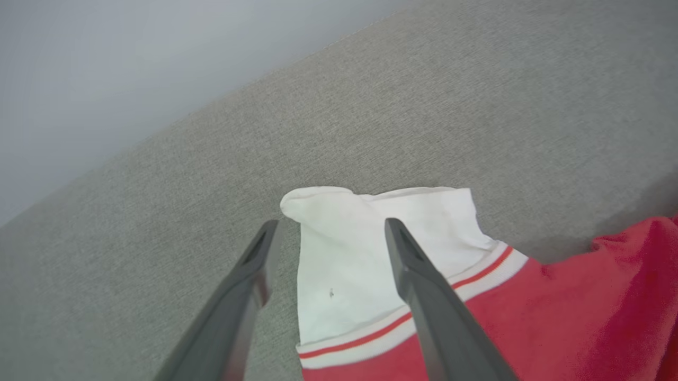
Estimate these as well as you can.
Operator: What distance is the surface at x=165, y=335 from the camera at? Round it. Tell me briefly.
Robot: Around 19 cm.
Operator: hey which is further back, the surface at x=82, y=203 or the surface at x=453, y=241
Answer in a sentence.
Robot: The surface at x=82, y=203 is the farther one.
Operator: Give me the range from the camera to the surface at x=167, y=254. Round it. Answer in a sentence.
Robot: I'd estimate 21 cm.
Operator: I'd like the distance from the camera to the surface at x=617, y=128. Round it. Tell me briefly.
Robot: Depth: 22 cm.
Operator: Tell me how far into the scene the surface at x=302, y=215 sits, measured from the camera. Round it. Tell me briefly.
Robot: Somewhere near 21 cm.
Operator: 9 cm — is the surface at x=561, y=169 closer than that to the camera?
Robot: No
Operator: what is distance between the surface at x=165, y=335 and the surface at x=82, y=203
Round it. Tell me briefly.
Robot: ~15 cm
